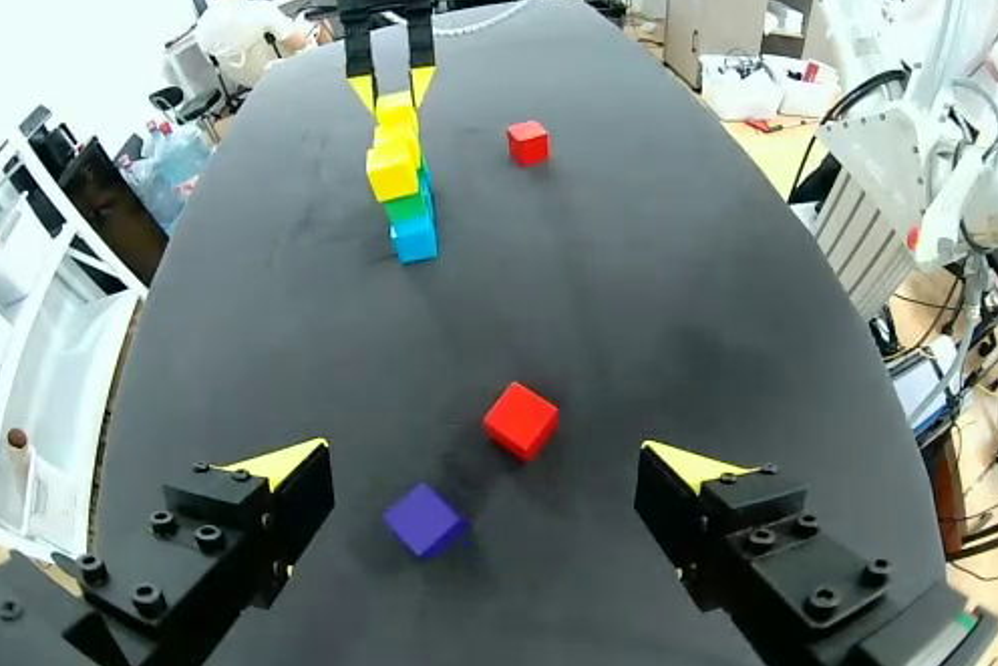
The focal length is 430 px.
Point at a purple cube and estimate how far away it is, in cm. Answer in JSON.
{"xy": [425, 524], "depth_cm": 19.5}
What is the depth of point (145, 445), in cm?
26.7
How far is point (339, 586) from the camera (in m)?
0.200
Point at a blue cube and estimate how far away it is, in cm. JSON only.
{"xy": [411, 234], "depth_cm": 31.9}
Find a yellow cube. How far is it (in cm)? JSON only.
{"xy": [389, 163], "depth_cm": 28.1}
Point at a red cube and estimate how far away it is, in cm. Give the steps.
Location: (524, 419)
Endpoints: (503, 447), (538, 395)
Span in pixels = √((538 − 503)² + (447 − 395)²) = 63 px
Actual span ≈ 3.5 cm
Depth = focal length × actual span ÷ span in pixels = 430 × 3.5 ÷ 63 = 23.9 cm
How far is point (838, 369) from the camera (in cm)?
22.4
